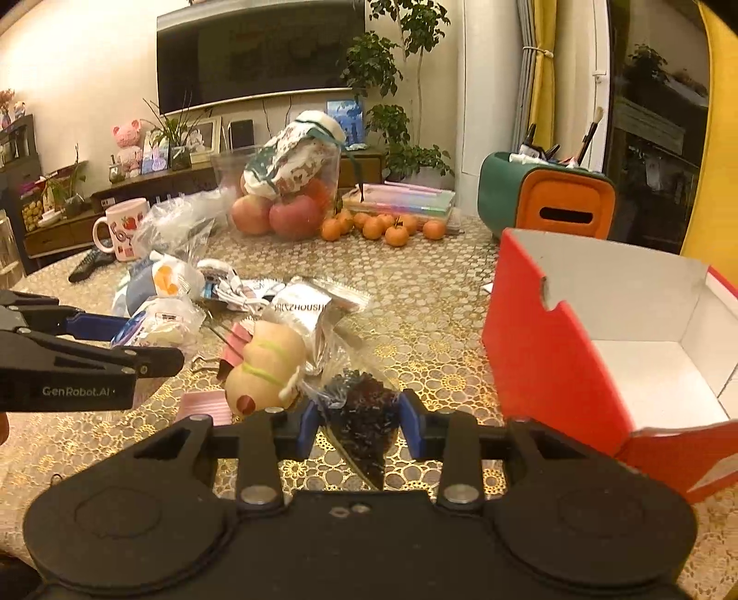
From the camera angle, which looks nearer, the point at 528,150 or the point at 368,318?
the point at 368,318

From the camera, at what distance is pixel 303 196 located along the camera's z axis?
0.514 meters

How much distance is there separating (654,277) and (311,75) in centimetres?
184.3

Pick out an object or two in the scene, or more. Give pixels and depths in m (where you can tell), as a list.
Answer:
- open red box [577, 351]: 0.136 m
- beige plush toy [265, 369]: 0.222 m
- pink clip [235, 346]
- packet [159, 326]: 0.174 m

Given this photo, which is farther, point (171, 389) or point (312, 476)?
point (171, 389)

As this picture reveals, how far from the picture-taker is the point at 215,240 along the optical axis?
55.5 cm

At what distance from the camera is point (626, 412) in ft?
0.307

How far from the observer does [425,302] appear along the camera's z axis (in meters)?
0.374

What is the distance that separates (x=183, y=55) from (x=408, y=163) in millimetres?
1454

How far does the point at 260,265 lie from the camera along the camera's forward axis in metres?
0.461

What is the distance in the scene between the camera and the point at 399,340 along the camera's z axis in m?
0.315

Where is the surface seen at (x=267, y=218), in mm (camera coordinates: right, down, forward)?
(-152, -155, 525)

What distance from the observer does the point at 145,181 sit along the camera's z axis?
4.874 feet

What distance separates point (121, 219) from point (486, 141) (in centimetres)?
152.9

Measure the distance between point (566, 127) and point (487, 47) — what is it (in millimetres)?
516

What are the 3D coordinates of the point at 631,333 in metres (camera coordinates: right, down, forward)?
(0.293, 0.020, 0.289)

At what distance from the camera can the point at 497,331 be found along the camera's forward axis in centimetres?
26.4

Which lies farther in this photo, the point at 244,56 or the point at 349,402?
the point at 244,56
